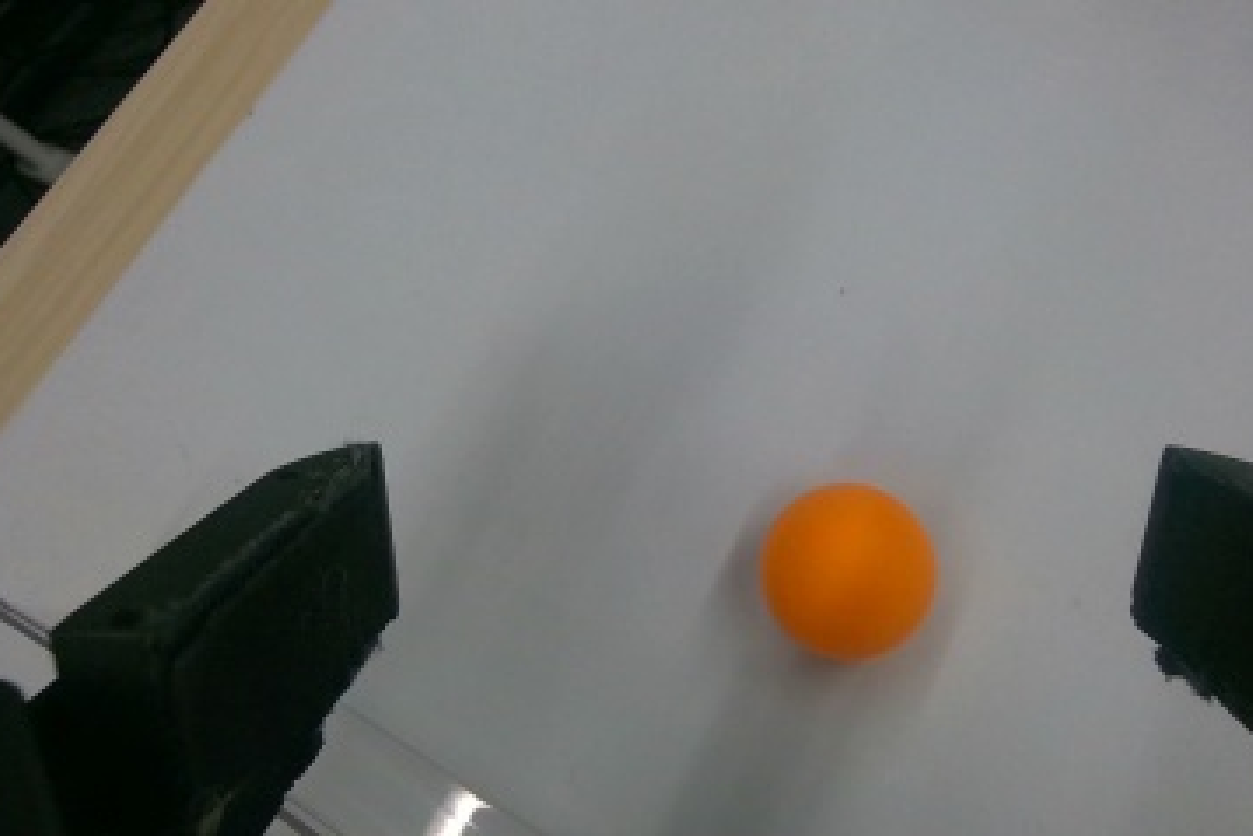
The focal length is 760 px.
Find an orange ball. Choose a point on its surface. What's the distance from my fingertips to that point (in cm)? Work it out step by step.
Where the fingertips would meet: at (765, 463), depth ≈ 11.2 cm
Orange ball: at (848, 550), depth ≈ 16.1 cm
Forward = object depth − fingertip depth = 16.1 − 11.2 = 4.9 cm
Right of the fingertips ≈ 2.2 cm
Down from the fingertips ≈ 2.1 cm
Straight-line distance = √(forward² + right² + down²) = √(4.9² + 2.2² + 2.1²) = 5.8 cm
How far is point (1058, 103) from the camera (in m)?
0.23
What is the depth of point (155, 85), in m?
0.33
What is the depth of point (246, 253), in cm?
26.6
